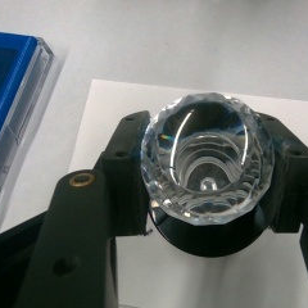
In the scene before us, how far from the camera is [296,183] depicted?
0.08 m

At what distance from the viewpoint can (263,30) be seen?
14.9cm

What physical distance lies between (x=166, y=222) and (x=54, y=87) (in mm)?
104

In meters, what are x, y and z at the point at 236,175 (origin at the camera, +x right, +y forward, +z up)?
(0.027, 0.089, -0.007)

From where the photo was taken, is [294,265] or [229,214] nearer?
[229,214]

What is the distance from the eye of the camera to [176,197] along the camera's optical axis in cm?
8.3

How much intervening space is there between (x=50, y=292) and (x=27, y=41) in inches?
5.51

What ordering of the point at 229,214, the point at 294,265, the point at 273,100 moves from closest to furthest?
the point at 229,214, the point at 294,265, the point at 273,100

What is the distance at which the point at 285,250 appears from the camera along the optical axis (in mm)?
114

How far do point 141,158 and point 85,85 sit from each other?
8.6cm

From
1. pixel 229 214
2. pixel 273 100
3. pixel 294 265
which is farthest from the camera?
pixel 273 100

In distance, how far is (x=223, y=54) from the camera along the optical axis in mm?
148

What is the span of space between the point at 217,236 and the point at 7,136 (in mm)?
112

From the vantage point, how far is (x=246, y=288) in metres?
0.11

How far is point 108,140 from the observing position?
144 millimetres

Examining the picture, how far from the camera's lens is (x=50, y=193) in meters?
0.14

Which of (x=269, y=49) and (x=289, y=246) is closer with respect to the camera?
(x=289, y=246)

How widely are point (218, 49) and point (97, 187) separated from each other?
11.1 cm

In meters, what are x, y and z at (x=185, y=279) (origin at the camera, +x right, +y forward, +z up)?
(0.014, 0.118, -0.054)

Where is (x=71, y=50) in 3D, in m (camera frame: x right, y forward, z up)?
(-0.047, 0.166, 0.060)

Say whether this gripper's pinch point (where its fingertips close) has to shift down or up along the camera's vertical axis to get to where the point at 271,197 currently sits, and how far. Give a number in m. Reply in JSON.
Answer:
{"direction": "down", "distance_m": 0.019}

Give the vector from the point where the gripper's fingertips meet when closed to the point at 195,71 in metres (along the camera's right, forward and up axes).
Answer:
(0.006, 0.041, 0.040)

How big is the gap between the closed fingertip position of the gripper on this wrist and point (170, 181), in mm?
26

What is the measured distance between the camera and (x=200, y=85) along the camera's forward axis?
14.5 cm

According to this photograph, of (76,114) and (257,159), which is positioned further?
(76,114)

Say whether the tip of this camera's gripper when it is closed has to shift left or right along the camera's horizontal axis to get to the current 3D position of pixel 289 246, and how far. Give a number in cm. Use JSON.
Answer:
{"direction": "right", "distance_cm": 4.2}

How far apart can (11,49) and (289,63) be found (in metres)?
0.15
